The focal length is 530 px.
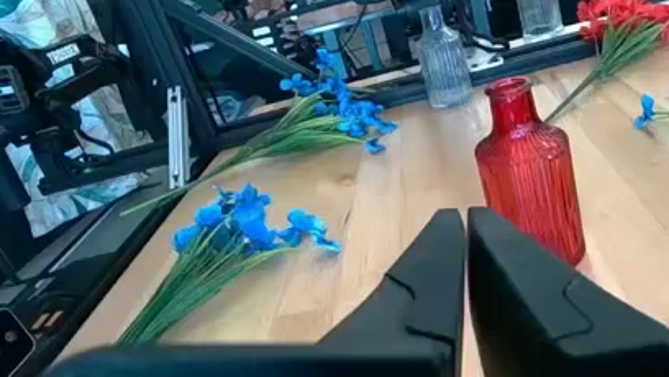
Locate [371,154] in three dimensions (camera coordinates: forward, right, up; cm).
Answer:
(59.3, 4.3, 3.8)

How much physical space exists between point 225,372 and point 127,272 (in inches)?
21.61

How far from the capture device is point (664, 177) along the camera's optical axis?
36.7 centimetres

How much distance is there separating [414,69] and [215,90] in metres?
0.311

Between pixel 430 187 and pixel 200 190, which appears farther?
pixel 200 190

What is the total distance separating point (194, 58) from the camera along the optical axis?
79.3 centimetres

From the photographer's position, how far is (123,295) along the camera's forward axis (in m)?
0.507

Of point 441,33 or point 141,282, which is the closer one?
point 141,282

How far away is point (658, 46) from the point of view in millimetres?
608

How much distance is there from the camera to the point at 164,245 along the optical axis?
0.576 meters

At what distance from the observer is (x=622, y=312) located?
6.2 cm

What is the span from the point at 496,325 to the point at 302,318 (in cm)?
30.7

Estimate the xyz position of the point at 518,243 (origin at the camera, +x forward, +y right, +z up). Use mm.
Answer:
(86, 30, -9)

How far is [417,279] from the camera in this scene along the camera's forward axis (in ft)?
0.241

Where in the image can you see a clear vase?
[443,63]

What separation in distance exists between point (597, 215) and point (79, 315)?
0.438m

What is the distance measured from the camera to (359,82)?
791mm

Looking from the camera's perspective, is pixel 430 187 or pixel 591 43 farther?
pixel 591 43
